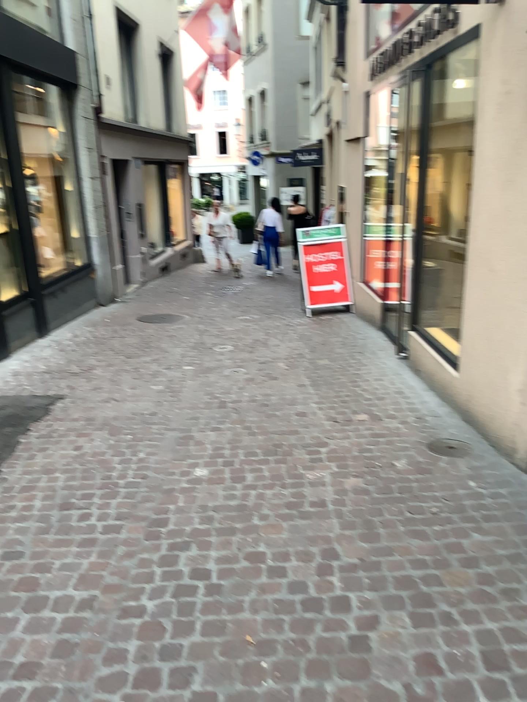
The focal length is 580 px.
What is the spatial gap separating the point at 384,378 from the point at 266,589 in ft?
9.37

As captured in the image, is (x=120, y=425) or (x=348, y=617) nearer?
(x=348, y=617)

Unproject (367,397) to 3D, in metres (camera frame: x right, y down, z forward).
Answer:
(0.81, 0.42, 4.47)

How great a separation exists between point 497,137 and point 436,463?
184 cm

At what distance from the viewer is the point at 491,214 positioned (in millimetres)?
3318

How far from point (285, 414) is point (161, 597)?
2.08m

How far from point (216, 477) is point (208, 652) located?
1.34 meters

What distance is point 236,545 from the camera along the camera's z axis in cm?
261

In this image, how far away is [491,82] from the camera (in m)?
3.15

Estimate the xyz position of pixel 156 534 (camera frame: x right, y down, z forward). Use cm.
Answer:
(-49, 89, 272)

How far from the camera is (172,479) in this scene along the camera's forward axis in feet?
10.7

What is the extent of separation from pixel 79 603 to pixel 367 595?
44.0 inches

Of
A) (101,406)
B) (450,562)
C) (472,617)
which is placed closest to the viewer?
(472,617)

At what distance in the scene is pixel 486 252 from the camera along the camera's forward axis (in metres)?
3.40

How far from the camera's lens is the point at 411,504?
2885mm

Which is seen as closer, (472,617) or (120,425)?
(472,617)

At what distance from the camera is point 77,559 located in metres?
2.55

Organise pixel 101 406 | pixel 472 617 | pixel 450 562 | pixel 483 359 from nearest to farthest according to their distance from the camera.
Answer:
pixel 472 617 → pixel 450 562 → pixel 483 359 → pixel 101 406

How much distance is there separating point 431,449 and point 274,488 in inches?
40.7

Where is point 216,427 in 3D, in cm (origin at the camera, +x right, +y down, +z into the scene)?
(-31, 58, 402)

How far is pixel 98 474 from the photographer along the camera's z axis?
336cm

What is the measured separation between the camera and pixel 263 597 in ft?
7.40
